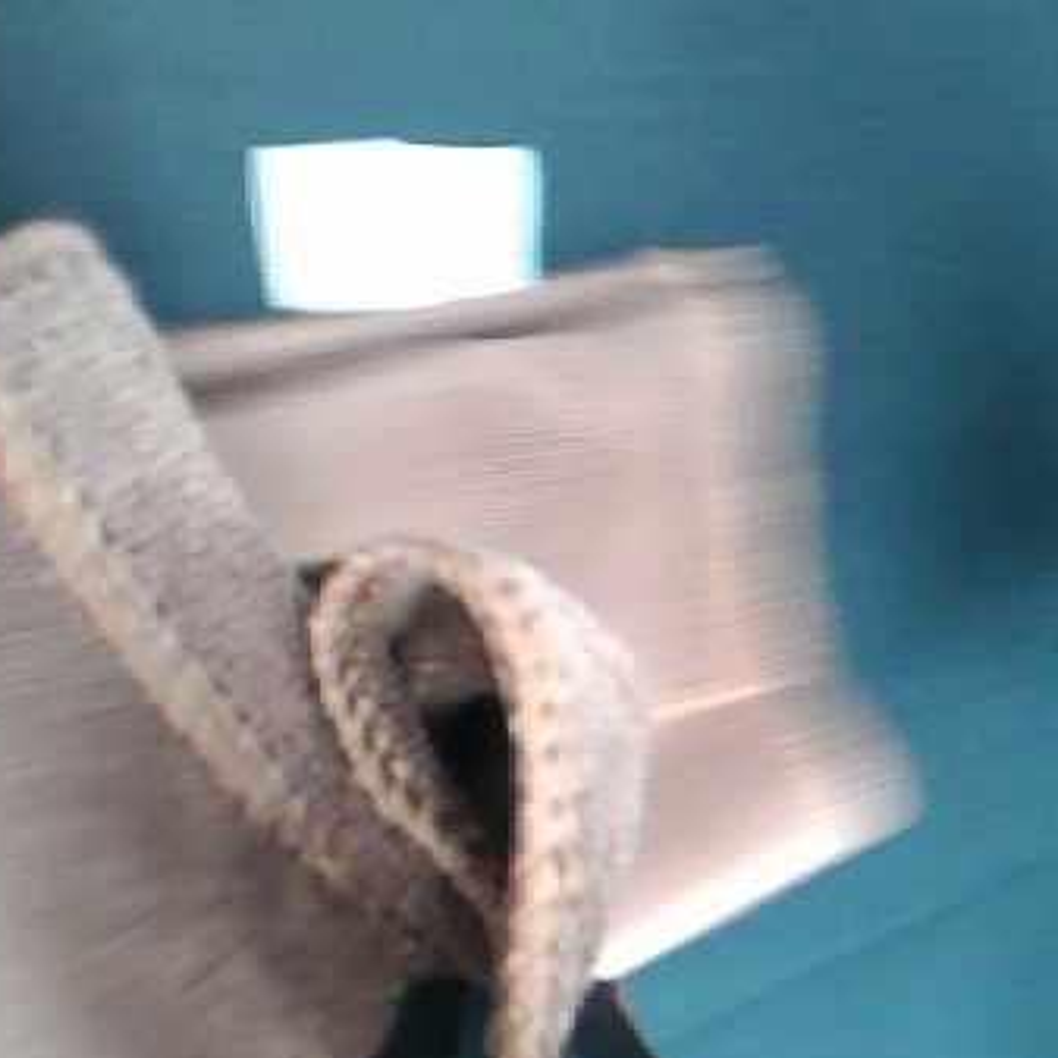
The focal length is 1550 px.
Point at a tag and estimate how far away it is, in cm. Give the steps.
Pixel: (400, 221)
Edge pixels: (393, 141), (401, 310)
Apparent span = √((401 − 393)² + (310 − 141)²) = 169 px
Actual span ≈ 2.6 cm
Depth = focal length × actual span ÷ apparent span = 1550 × 2.6 ÷ 169 = 23.8 cm
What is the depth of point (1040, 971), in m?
0.332
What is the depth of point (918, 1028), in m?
0.315
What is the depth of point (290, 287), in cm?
23.8
